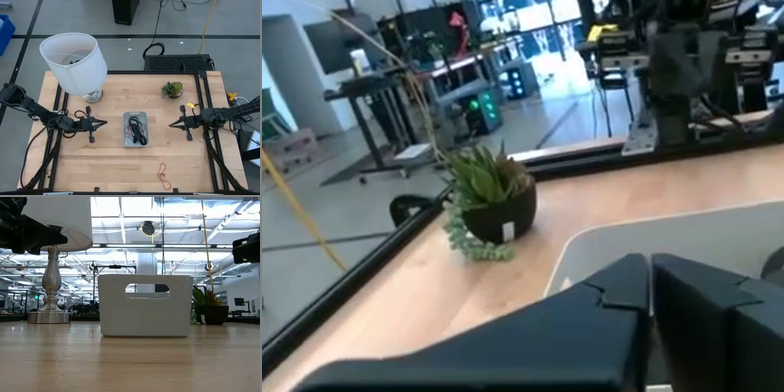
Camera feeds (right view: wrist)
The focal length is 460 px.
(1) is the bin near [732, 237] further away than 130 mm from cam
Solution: Yes
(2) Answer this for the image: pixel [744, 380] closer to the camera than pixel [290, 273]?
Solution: Yes
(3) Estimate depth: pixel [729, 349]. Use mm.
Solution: Approx. 62 mm
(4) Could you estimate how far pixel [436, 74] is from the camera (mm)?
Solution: Approx. 4469 mm
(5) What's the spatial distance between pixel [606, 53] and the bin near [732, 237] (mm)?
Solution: Approx. 239 mm
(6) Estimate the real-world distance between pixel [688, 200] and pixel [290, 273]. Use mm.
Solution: Approx. 3067 mm
